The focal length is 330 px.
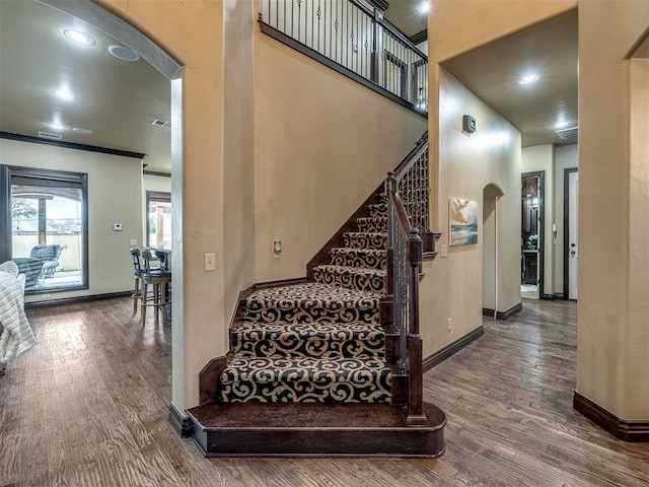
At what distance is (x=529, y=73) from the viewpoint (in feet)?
11.5

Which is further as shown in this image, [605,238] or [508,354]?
[508,354]

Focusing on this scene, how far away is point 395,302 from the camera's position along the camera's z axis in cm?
283

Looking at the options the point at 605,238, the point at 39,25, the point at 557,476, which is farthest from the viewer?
the point at 39,25

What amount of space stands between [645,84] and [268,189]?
10.5 ft

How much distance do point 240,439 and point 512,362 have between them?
2.93 m

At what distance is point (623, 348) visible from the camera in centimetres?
225

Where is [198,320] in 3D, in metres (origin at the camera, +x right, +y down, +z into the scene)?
(-0.89, 0.54, 2.32)

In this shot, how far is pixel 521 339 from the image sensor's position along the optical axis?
14.0 ft

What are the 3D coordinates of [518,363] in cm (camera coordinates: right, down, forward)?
(207, 128, 350)

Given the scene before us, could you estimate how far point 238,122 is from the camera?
285cm

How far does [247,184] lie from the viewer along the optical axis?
10.6 ft

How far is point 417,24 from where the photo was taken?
24.0 ft

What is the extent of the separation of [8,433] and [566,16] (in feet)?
17.3

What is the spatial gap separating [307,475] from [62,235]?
692 cm

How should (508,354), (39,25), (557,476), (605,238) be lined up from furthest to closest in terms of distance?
(508,354) → (39,25) → (605,238) → (557,476)

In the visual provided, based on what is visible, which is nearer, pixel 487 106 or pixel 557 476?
pixel 557 476

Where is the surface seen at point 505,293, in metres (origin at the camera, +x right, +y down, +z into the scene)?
(2.88, 0.80, 5.22)

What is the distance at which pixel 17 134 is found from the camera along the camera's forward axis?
18.7 ft

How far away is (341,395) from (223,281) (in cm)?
120

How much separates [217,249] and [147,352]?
7.53 ft

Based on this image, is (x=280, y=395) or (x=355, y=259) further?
(x=355, y=259)

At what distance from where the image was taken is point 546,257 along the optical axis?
21.6 feet
